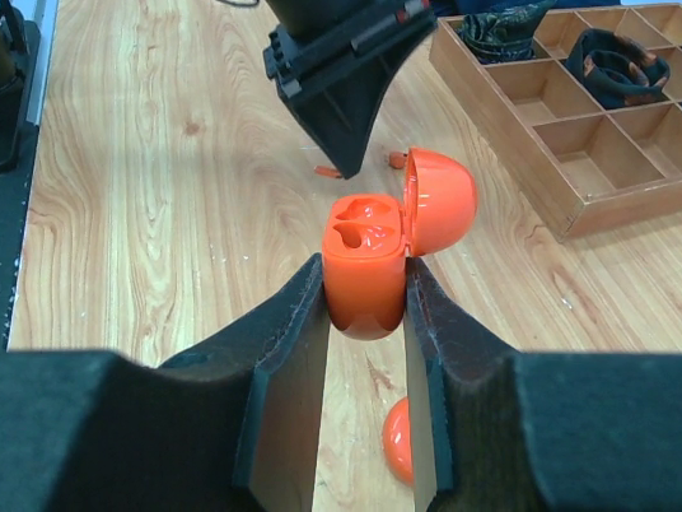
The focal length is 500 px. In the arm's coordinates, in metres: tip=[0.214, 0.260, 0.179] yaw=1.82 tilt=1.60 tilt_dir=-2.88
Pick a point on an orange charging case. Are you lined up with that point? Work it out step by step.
Orange charging case: at (374, 231)
Going straight down, the gripper lands at: (368, 268)
Gap right in the picture ≈ -0.001 m
Gap up in the picture ≈ -0.006 m, after correcting for the viewing angle (in raw pixels, the point is above the landing spot)
Picture right, in the arm's axes = (cos(yaw), sin(yaw)) = (cos(1.82), sin(1.82)) = (-0.247, 0.969)
Picture up, in the arm's axes = (-sin(yaw), cos(yaw)) = (-0.969, -0.247)
Move = gap right · picture right + gap up · picture up = -0.001 · (-0.247, 0.969) + (-0.006) · (-0.969, -0.247) = (0.006, 0.001) m
New position = tip + move = (0.214, 0.260) + (0.006, 0.001) = (0.220, 0.261) m
Distance to move = √(0.006² + 0.001²) = 0.006 m
Lined up (within 0.02 m)? 0.006 < 0.02, so yes
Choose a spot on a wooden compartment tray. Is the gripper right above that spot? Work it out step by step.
Wooden compartment tray: at (594, 168)
Going straight down, the gripper lands at: (368, 268)
Gap right in the picture ≈ 0.225 m
Gap up in the picture ≈ 0.245 m
Picture right, in the arm's axes = (cos(yaw), sin(yaw)) = (cos(1.82), sin(1.82)) = (-0.247, 0.969)
Picture up, in the arm's axes = (-sin(yaw), cos(yaw)) = (-0.969, -0.247)
Move = gap right · picture right + gap up · picture up = 0.225 · (-0.247, 0.969) + 0.245 · (-0.969, -0.247) = (-0.293, 0.158) m
New position = tip + move = (0.214, 0.260) + (-0.293, 0.158) = (-0.079, 0.418) m
Distance to move = √((-0.293)² + 0.158²) = 0.333 m
Lined up (within 0.02 m)? 0.333 ≥ 0.02, so no
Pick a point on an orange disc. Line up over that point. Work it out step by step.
Orange disc: at (397, 423)
Going straight down, the gripper lands at: (368, 268)
Gap right in the picture ≈ 0.037 m
Gap up in the picture ≈ 0.006 m, after correcting for the viewing angle (in raw pixels, the point is below the landing spot)
Picture right, in the arm's axes = (cos(yaw), sin(yaw)) = (cos(1.82), sin(1.82)) = (-0.247, 0.969)
Picture up, in the arm's axes = (-sin(yaw), cos(yaw)) = (-0.969, -0.247)
Move = gap right · picture right + gap up · picture up = 0.037 · (-0.247, 0.969) + 0.006 · (-0.969, -0.247) = (-0.015, 0.034) m
New position = tip + move = (0.214, 0.260) + (-0.015, 0.034) = (0.199, 0.294) m
Distance to move = √((-0.015)² + 0.034²) = 0.037 m
Lined up already (within 0.02 m)? 0.037 ≥ 0.02, so no
